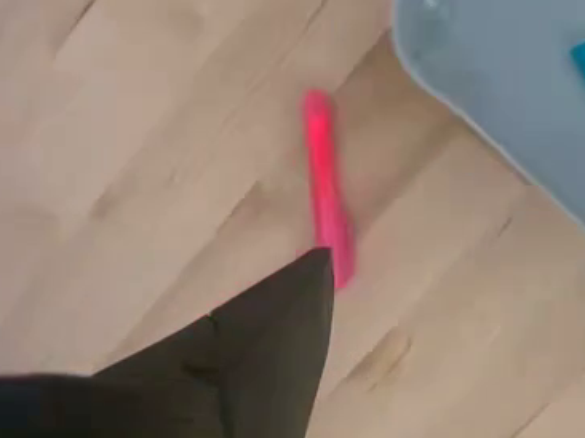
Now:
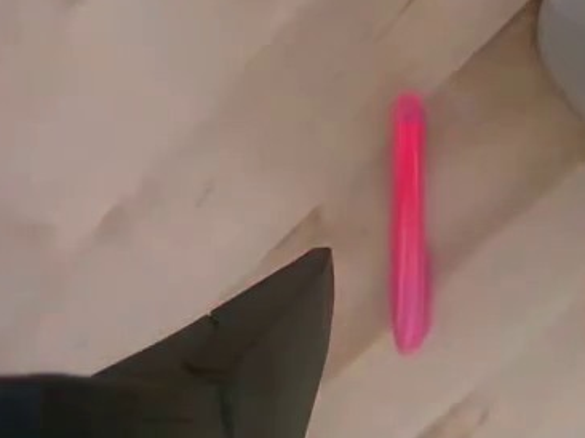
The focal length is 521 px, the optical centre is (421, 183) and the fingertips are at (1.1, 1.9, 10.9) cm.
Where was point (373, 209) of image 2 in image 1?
[298, 181]
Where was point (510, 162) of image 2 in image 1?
[400, 139]
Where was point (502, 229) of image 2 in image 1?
[401, 191]
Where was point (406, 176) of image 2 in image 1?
[321, 156]
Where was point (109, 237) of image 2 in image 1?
[100, 217]
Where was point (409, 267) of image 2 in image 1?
[329, 228]
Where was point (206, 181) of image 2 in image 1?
[170, 168]
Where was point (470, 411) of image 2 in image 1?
[397, 340]
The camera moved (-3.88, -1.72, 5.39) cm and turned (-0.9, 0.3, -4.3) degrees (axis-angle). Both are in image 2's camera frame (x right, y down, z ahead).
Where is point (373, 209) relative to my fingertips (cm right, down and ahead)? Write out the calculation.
Same point in image 1: (298, 181)
Lens distortion: small
Without the rotation = (298, 181) rotated by (0.9, -0.3, 4.3) degrees = (296, 163)
Parallax in x = 296 − 373 = -77 px
Pixels from centre = 296 − 421 = -125 px
Depth = (focal length × move right − pixels from centre × move ahead) ÷ parallax = (521 × (-3.88) − (-125) × 5.39) ÷ (-77) = (-2021.48 − (-673.75)) ÷ (-77) = -1347.73 ÷ (-77) = 17.5 cm
Right of the camera = (x − centre x) × depth ÷ focal length = (373 − 421) × 17.5 ÷ 521 = -1.6 cm
Down from the camera = (y − centre y) × depth ÷ focal length = (209 − 183) × 17.5 ÷ 521 = 0.9 cm
From the fingertips = (right, down, depth) − fingertips = (-1.6, 0.9, 17.5) − (1.1, 1.9, 10.9) = (-2.7, -1.0, 6.6) cm
Between the fingers? no
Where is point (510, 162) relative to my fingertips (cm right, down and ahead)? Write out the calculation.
Same point in image 1: (400, 139)
Lens distortion: small
Without the rotation = (400, 139) rotated by (0.9, -0.3, 4.3) degrees = (401, 129)
Parallax in x = 401 − 510 = -109 px
Pixels from centre = 401 − 421 = -20 px
Depth = (focal length × move right − pixels from centre × move ahead) ÷ parallax = (521 × (-3.88) − (-20) × 5.39) ÷ (-109) = (-2021.48 − (-107.8)) ÷ (-109) = -1913.68 ÷ (-109) = 17.6 cm
Right of the camera = (x − centre x) × depth ÷ focal length = (510 − 421) × 17.6 ÷ 521 = 3.0 cm
Down from the camera = (y − centre y) × depth ÷ focal length = (162 − 183) × 17.6 ÷ 521 = -0.7 cm
From the fingertips = (right, down, depth) − fingertips = (3.0, -0.7, 17.6) − (1.1, 1.9, 10.9) = (1.9, -2.6, 6.7) cm
Between the fingers? no
